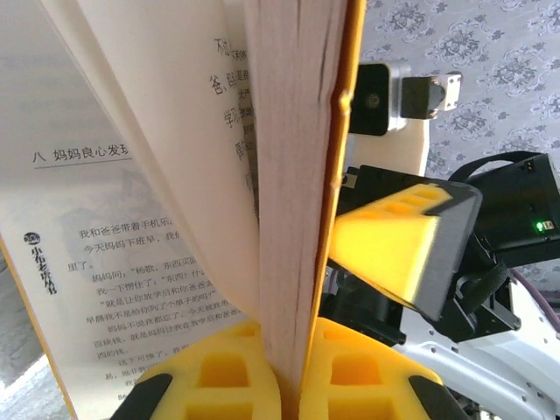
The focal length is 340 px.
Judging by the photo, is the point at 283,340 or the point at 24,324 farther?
the point at 24,324

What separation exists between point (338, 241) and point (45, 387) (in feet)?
0.730

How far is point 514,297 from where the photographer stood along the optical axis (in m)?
0.298

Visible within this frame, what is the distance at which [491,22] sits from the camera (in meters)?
0.471

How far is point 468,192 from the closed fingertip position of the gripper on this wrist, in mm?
107

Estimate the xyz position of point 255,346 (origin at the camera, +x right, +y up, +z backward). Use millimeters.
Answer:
(-6, -29, -74)

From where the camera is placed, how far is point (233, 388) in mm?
60

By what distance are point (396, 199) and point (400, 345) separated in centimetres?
26.9

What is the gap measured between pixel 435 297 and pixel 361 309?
23.3cm

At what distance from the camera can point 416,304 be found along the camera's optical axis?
0.134 m

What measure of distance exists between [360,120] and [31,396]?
267mm

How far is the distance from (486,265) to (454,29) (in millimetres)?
399

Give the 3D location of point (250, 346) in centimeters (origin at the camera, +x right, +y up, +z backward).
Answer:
(-0.7, -2.9, -7.4)

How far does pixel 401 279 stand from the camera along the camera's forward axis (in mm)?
127

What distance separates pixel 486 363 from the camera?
359 mm

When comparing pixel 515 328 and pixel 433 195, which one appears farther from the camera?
pixel 515 328

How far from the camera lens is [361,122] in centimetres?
21.1

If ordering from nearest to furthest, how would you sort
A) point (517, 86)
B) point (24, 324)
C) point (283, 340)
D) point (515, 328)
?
1. point (283, 340)
2. point (24, 324)
3. point (515, 328)
4. point (517, 86)

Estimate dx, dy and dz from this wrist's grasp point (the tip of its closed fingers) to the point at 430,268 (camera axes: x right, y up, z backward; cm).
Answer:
(5.6, 1.2, -4.1)

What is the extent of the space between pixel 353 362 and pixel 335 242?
0.059m

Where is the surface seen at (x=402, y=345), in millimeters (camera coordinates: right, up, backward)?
(124, -141, -358)

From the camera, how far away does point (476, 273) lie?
0.846 feet

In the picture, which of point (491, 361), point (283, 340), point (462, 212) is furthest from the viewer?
point (491, 361)

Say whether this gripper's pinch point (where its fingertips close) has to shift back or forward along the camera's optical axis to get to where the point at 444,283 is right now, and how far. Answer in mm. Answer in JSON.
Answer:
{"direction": "forward", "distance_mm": 54}

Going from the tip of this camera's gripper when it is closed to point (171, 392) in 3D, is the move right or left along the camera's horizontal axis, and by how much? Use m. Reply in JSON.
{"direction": "left", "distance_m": 0.021}

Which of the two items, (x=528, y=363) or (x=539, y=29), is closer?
(x=528, y=363)

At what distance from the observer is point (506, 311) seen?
28.2 centimetres
